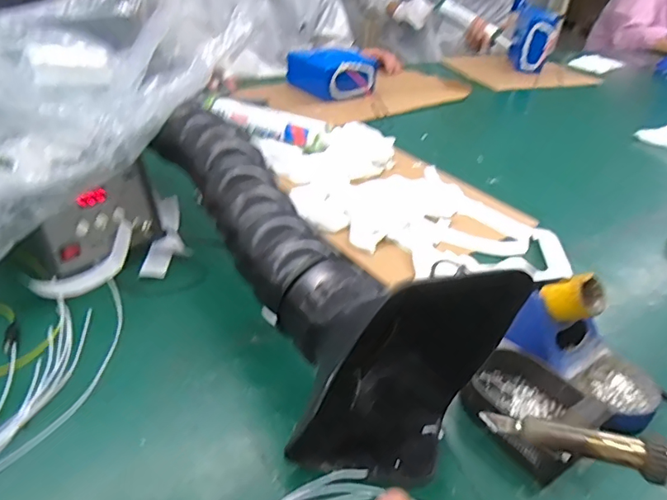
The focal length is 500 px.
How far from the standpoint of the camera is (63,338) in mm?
437

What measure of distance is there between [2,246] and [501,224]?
55.4 centimetres

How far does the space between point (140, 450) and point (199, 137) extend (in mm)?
301

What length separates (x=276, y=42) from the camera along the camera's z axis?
1.30 m

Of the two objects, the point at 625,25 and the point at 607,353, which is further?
the point at 625,25

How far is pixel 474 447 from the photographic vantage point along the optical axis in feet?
1.23

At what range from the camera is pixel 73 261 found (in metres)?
0.51

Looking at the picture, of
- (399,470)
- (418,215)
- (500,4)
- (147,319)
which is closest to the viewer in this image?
(399,470)

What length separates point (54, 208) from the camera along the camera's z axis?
1.524 feet

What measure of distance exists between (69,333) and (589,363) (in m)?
0.45

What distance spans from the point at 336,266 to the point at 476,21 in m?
1.28

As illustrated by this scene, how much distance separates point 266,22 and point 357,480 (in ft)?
3.94

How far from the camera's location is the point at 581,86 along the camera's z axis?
123.2 centimetres

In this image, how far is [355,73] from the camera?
977 millimetres

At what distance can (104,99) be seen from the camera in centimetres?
49.1

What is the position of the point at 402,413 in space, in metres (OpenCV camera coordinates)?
(0.052, 0.123, 0.375)

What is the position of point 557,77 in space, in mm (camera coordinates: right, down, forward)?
(550, -422, 1227)

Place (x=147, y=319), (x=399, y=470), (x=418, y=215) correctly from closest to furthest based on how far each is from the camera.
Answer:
(x=399, y=470) < (x=147, y=319) < (x=418, y=215)

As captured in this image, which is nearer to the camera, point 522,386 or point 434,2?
point 522,386

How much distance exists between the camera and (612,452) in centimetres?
19.9

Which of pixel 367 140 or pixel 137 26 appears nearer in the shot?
pixel 137 26

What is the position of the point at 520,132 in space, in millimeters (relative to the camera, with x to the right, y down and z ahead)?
(462, -290, 1234)

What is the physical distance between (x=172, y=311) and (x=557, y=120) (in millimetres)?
1095
